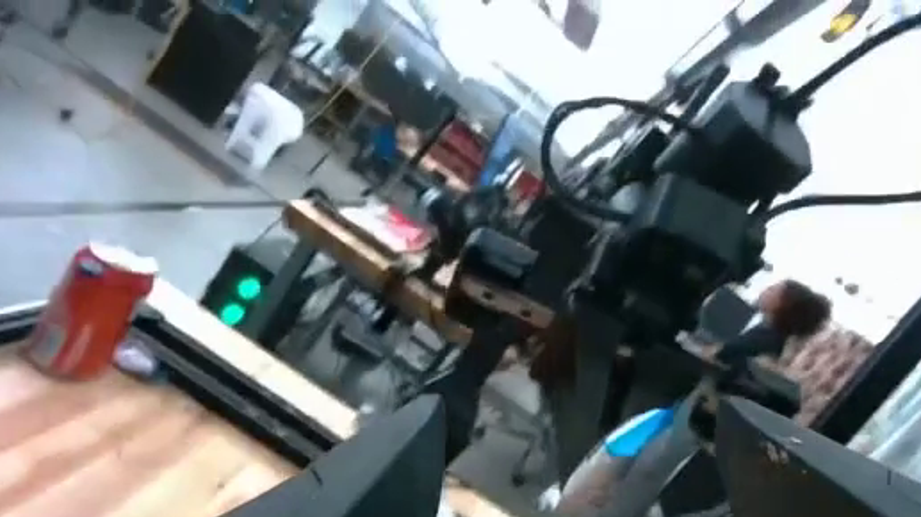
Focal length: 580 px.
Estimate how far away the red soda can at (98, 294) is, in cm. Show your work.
Real size ≈ 12.8 cm
Endpoints: (56, 375), (123, 249)
Apparent size = √((123 − 56)² + (375 − 249)²) = 143 px
Distance from the camera = focal length × real size ÷ apparent size = 580 × 12.8 ÷ 143 = 51.9 cm
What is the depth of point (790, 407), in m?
0.28
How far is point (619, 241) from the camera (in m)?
0.29
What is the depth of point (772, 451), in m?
0.09
